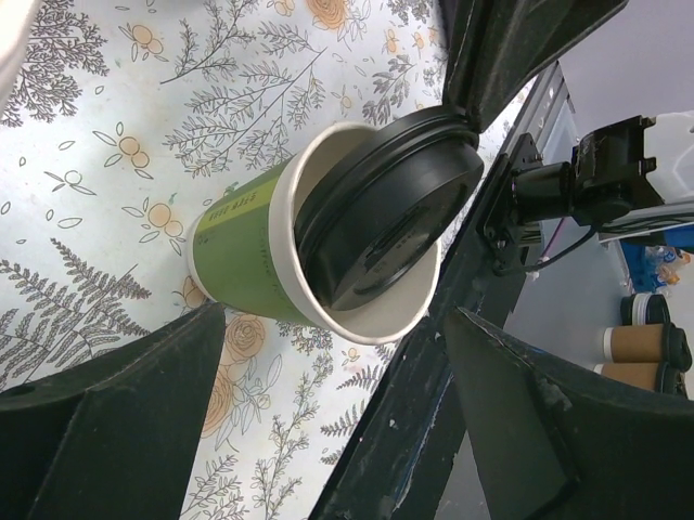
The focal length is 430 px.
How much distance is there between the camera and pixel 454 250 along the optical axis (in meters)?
0.415

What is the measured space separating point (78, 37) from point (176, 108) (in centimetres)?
5.2

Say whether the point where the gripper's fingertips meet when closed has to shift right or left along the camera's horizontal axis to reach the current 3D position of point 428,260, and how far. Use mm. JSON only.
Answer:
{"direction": "right", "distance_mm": 43}

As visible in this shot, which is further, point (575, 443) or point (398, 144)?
point (398, 144)

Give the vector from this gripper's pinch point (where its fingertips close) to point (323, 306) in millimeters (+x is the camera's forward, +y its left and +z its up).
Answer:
(8, 4, 2)

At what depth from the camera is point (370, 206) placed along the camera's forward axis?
127mm

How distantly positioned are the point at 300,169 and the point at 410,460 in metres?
0.289

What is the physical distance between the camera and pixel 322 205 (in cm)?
13.0

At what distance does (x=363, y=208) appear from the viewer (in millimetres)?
127

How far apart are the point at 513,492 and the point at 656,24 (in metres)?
0.713

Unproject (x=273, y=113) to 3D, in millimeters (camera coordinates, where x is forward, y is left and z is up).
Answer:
(274, 42, 97)

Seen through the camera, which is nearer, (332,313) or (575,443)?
(575,443)

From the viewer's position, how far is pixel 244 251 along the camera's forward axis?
16.6 centimetres

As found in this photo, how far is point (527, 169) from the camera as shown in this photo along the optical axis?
0.491 m

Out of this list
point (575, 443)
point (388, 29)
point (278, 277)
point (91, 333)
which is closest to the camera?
point (575, 443)

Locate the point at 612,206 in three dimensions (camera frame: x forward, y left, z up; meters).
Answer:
(0.404, -0.263, 0.055)

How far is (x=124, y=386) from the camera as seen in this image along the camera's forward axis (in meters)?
0.081

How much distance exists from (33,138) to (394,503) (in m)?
0.331

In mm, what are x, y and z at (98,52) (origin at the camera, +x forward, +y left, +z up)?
(204, 117, 103)

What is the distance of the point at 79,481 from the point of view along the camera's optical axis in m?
0.068

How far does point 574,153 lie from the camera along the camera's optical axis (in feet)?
1.488

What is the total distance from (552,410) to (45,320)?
196 mm

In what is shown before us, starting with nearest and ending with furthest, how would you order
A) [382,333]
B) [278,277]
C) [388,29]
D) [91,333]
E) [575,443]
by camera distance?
[575,443]
[278,277]
[382,333]
[91,333]
[388,29]

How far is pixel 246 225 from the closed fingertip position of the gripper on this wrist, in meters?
0.050

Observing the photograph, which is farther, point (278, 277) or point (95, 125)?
point (95, 125)

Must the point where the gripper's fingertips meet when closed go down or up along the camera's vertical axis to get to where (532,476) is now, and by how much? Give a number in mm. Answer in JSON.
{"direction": "down", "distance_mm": 24}

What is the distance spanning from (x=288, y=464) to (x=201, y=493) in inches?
2.27
